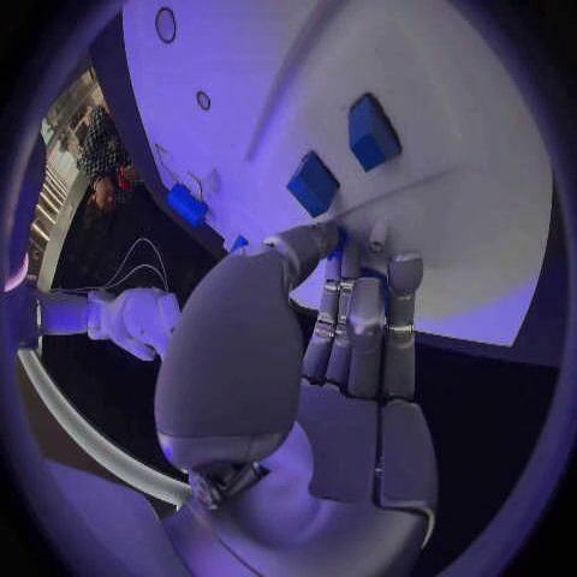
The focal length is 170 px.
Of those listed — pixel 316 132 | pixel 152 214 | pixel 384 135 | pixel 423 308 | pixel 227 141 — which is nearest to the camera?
pixel 384 135

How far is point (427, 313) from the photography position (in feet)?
0.42

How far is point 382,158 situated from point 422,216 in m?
0.05

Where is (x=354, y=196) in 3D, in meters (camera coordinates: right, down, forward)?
(0.035, -0.040, 0.080)

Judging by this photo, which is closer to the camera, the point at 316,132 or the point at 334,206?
the point at 316,132

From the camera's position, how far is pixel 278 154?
88mm

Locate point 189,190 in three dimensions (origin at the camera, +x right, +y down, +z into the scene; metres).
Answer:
(-0.147, -0.112, 0.194)

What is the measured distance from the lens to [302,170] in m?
0.07

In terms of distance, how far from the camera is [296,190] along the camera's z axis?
7.5 centimetres

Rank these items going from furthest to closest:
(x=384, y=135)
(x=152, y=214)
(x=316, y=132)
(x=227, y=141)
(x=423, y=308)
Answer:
(x=152, y=214), (x=423, y=308), (x=227, y=141), (x=316, y=132), (x=384, y=135)

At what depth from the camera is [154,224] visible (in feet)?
1.45

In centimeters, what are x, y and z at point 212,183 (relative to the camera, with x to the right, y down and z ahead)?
(-8.6, -9.1, 15.2)

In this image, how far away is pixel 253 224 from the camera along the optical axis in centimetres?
18.3

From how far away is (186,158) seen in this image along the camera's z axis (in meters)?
0.12

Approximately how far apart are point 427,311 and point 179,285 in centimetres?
67.3

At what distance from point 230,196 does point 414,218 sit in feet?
0.56

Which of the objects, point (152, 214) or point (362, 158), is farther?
point (152, 214)

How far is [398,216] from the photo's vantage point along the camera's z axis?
0.08 metres

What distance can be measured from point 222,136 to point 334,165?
0.267 ft

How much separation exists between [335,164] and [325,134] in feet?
0.04

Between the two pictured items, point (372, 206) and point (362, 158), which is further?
point (372, 206)

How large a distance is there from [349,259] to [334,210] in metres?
0.03

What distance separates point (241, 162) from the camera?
0.11 meters
